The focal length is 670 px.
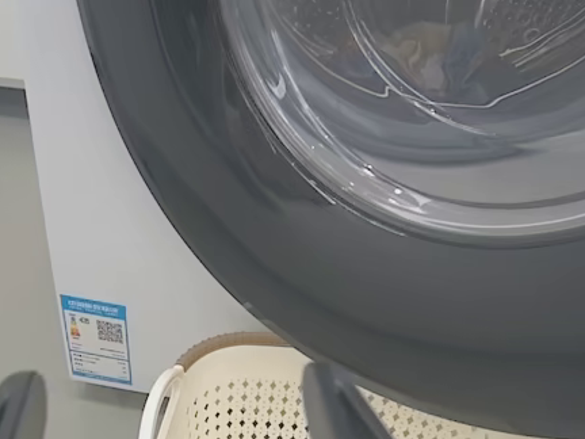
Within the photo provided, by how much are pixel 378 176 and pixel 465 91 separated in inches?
3.10

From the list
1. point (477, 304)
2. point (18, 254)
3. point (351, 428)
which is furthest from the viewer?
point (18, 254)

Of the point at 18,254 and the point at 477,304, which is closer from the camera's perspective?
the point at 477,304

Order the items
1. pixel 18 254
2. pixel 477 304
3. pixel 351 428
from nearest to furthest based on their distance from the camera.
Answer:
pixel 351 428 → pixel 477 304 → pixel 18 254

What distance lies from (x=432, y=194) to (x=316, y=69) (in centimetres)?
11.5

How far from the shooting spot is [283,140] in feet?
1.536

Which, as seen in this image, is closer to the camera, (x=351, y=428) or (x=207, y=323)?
(x=351, y=428)

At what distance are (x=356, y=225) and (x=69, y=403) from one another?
0.360m

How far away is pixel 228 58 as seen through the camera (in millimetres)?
452

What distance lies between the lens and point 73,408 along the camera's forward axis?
63.1cm

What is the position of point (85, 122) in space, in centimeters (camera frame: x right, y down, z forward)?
(-15.2, -7.3, 48.6)

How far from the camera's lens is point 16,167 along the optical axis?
38.63 inches

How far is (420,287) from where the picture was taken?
1.546ft

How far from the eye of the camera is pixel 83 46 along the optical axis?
45.3 cm

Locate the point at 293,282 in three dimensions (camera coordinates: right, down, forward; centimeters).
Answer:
(0.1, 4.6, 47.9)

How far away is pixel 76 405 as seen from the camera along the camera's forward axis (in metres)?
0.635

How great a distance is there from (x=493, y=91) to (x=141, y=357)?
36.8 centimetres

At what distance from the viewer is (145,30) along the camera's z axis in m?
0.428

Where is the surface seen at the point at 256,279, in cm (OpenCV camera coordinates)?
(-2.4, 4.4, 47.3)

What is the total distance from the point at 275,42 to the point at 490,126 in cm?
15.4

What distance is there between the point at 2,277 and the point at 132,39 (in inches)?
18.63

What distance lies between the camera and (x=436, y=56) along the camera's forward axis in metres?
0.475

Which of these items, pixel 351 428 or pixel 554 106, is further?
pixel 554 106
